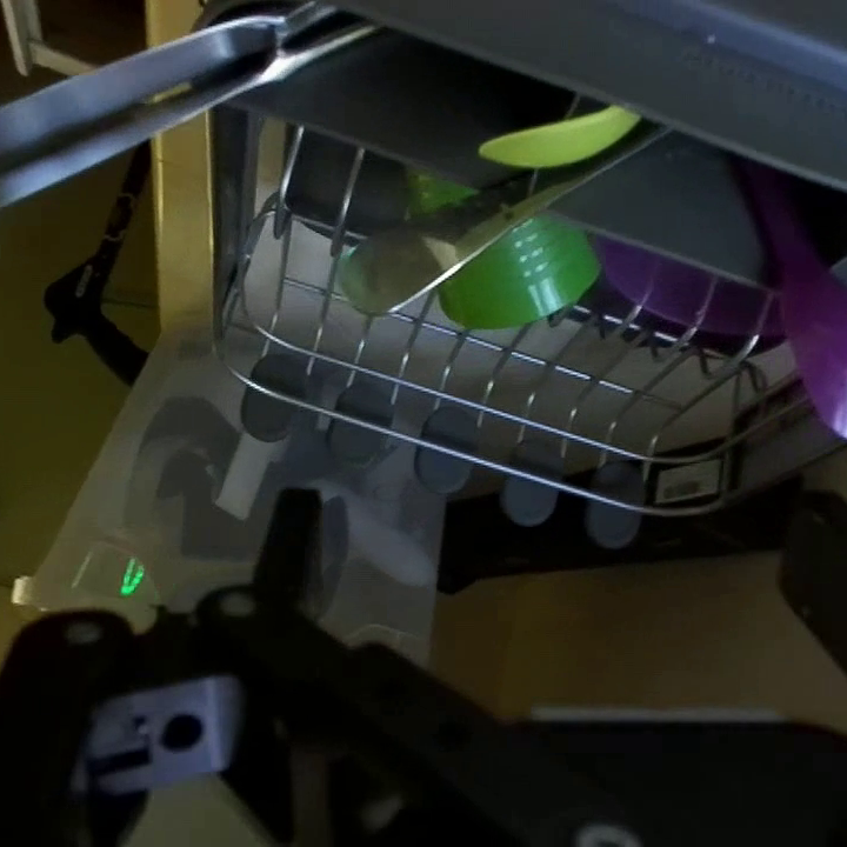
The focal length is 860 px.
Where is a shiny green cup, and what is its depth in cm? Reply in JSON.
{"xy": [534, 279], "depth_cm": 35.1}
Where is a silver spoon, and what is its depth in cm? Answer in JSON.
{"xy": [397, 269], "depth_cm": 27.7}
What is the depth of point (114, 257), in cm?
99.1
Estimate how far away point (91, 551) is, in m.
0.62
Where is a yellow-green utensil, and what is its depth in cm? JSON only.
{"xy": [561, 139], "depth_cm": 22.3}
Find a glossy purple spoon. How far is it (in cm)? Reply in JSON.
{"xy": [839, 341], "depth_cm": 25.0}
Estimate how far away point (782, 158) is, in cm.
21.4
